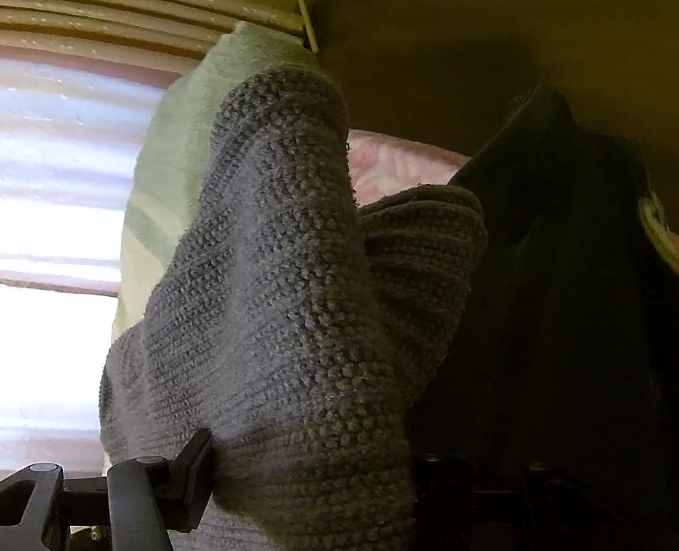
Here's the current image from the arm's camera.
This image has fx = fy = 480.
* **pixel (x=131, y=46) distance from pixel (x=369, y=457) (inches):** 67.7
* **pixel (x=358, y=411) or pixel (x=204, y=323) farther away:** pixel (x=204, y=323)
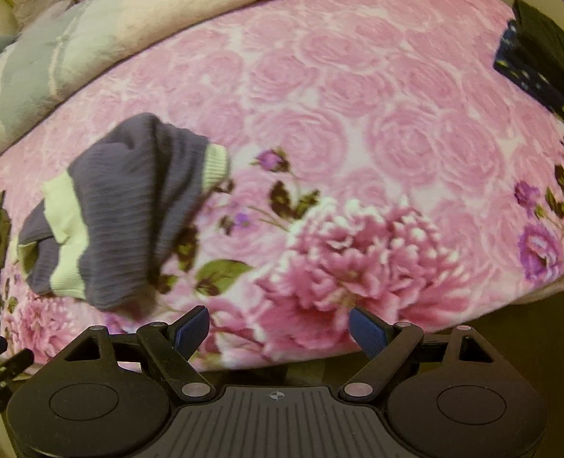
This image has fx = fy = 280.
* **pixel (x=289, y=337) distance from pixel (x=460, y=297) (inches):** 8.6
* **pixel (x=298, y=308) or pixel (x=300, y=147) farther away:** pixel (x=300, y=147)
